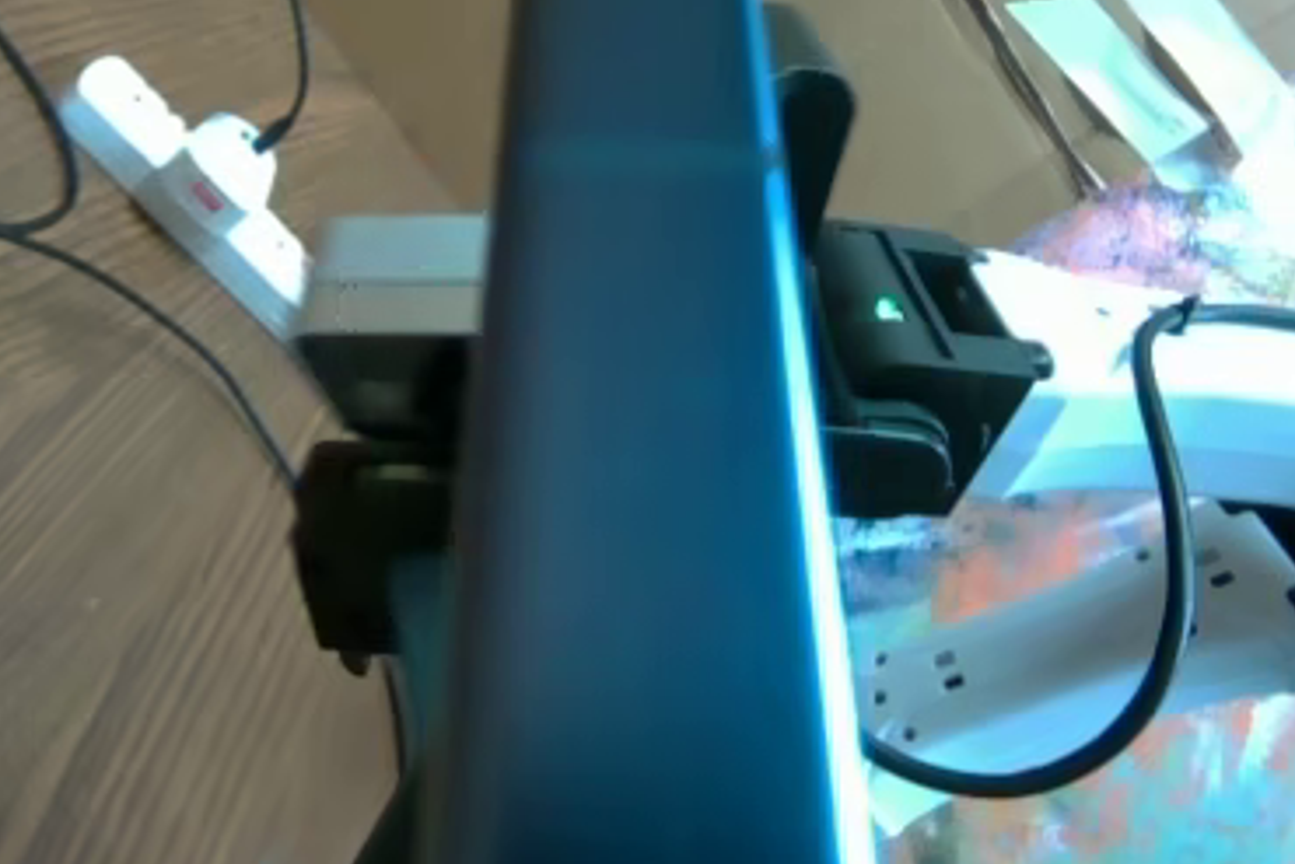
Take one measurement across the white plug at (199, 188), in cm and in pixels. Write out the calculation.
Real size ≈ 7.0 cm
Edges: (164, 226), (256, 130)
Size in pixels = √((256 − 164)² + (226 − 130)²) = 133 px
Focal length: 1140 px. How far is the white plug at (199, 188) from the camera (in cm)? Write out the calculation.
Distance = focal length × real size ÷ size in pixels = 1140 × 7.0 ÷ 133 = 60.0 cm
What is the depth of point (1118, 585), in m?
0.435
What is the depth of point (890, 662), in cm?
46.7
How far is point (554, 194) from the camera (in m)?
0.060
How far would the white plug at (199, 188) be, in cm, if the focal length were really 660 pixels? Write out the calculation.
Distance = focal length × real size ÷ size in pixels = 660 × 7.0 ÷ 133 = 34.7 cm
